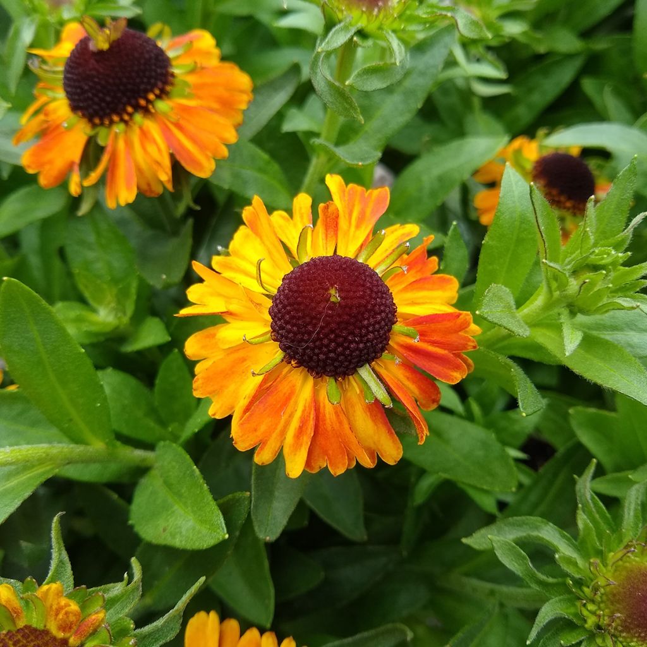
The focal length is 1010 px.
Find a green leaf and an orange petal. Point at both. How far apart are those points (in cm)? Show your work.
Green leaf: at (508, 239), depth: about 21.5 cm
Orange petal: at (332, 437), depth: about 18.9 cm
Difference in the image plane: about 5.4 cm
Depth difference = 21.5 - 18.9 = 2.6 cm
Total distance = sqrt(difference in the image plane^2 + depth difference^2) = sqrt(5.4^2 + 2.6^2) = 6.0 cm
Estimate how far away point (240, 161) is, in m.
0.242
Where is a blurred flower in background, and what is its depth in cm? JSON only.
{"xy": [130, 109], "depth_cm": 23.2}
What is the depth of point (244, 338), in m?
0.193
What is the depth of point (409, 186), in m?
0.258
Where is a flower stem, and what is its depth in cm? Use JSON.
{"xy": [329, 121], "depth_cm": 23.8}
